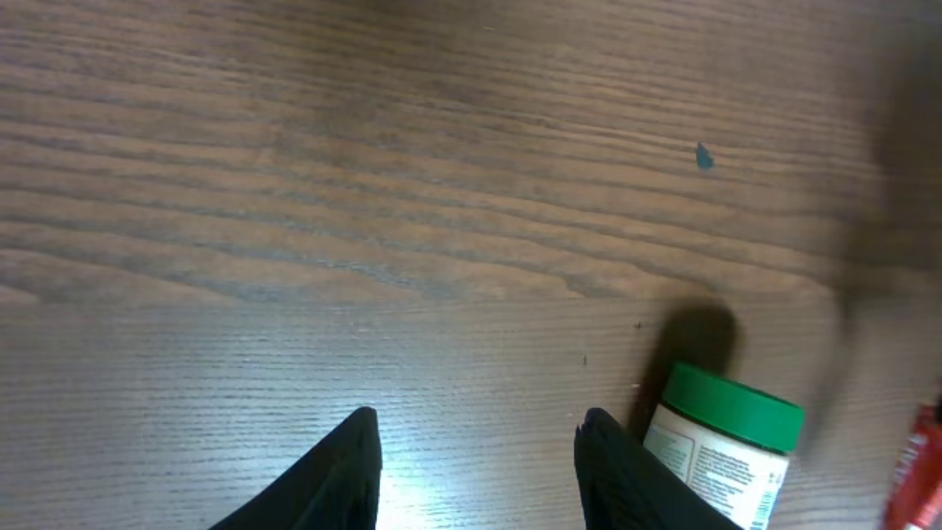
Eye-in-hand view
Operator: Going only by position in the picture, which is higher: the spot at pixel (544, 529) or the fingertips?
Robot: the fingertips
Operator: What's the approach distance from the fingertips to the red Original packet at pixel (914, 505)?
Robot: 17.2 cm
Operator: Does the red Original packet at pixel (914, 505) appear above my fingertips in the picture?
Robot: no
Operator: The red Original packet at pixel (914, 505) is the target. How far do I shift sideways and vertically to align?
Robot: 33.2 cm to the right and 24.9 cm down
